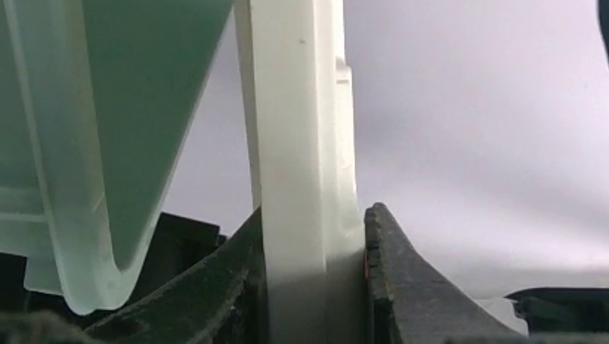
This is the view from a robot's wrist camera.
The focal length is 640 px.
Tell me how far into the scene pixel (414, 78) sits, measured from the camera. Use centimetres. The depth is 59.4 cm.
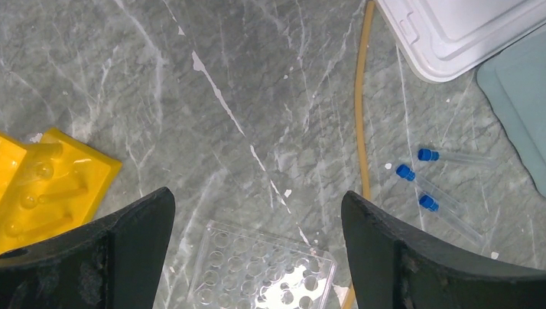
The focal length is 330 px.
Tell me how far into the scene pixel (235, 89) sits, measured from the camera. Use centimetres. The depth is 34.3 cm.
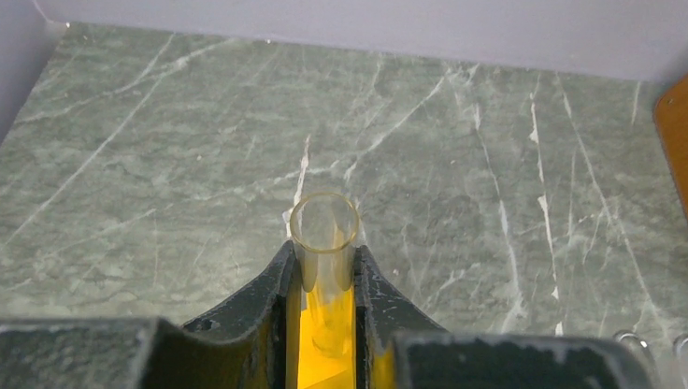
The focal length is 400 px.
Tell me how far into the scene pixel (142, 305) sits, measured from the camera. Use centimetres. The depth is 31.1 cm.
